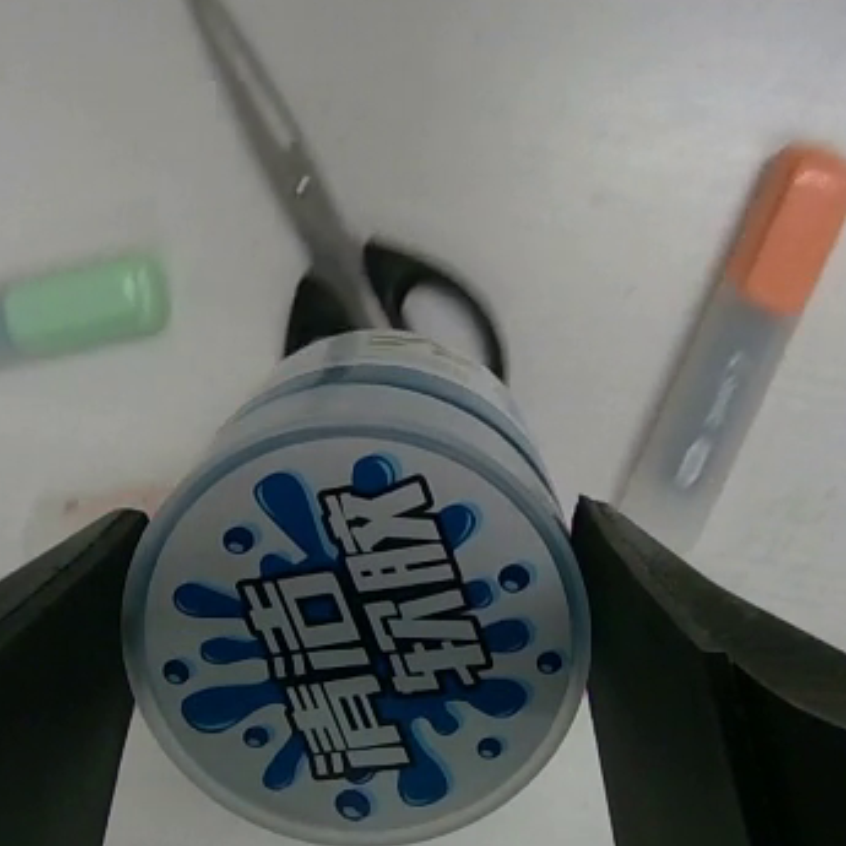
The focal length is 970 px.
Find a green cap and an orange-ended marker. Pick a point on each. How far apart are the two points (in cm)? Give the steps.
Green cap: pixel (84, 307), depth ≈ 28.1 cm
Orange-ended marker: pixel (803, 197), depth ≈ 25.7 cm
Difference across the image ≈ 20.1 cm
Depth difference = 28.1 - 25.7 = 2.4 cm
Distance = √(difference across the image² + depth difference²) = √(20.1² + 2.4²) = 20.2 cm
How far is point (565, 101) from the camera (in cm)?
27.4
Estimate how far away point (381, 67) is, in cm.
27.9
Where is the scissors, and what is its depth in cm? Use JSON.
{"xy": [356, 283], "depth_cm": 28.3}
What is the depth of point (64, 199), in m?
0.29
